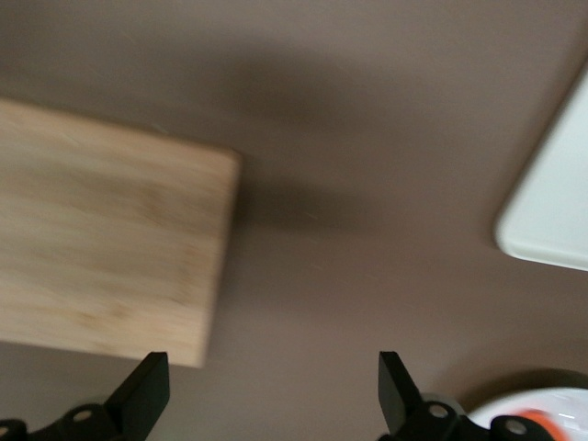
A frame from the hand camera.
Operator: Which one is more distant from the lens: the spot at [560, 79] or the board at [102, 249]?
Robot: the board at [102, 249]
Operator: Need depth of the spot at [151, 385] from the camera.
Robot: 13.3cm
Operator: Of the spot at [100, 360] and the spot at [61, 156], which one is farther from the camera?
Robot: the spot at [100, 360]
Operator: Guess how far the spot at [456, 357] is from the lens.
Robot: 40.0cm
